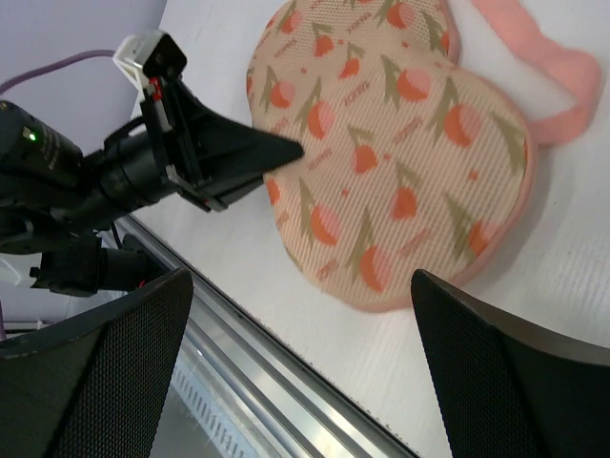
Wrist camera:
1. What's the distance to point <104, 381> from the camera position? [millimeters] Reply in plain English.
The depth of point <104, 381> is 84mm.
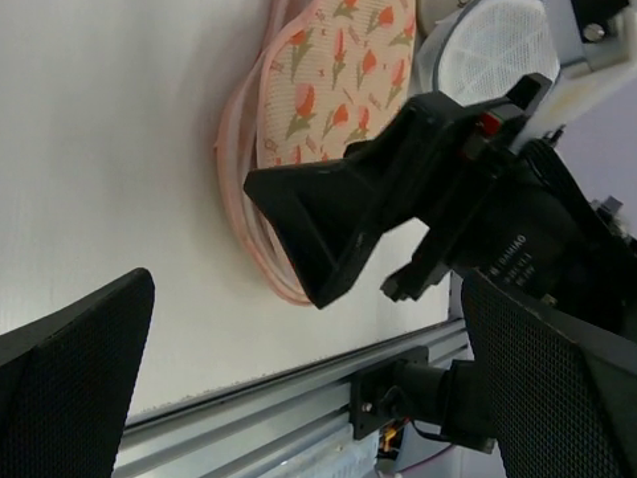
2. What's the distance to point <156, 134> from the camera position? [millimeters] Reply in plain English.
The depth of point <156, 134> is 310mm.
